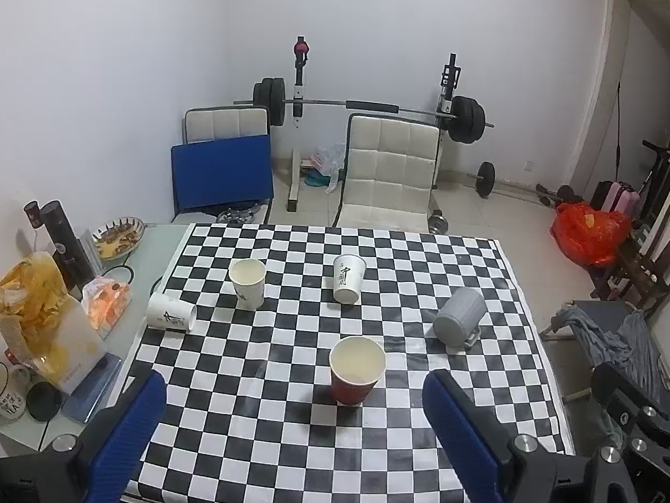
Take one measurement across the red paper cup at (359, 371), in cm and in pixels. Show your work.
Real size ≈ 8.3 cm
Edges: (330, 371), (385, 371)
Apparent size = 385 − 330 = 55 px
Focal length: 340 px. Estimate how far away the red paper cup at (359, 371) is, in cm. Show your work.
Depth = focal length × real size / apparent size = 340 × 8.3 / 55 = 51.3 cm
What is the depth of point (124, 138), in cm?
98.2
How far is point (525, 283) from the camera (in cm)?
174.0
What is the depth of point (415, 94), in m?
2.120
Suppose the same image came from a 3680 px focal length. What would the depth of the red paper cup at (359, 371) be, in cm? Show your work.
Depth = focal length × real size / apparent size = 3680 × 8.3 / 55 = 555.3 cm
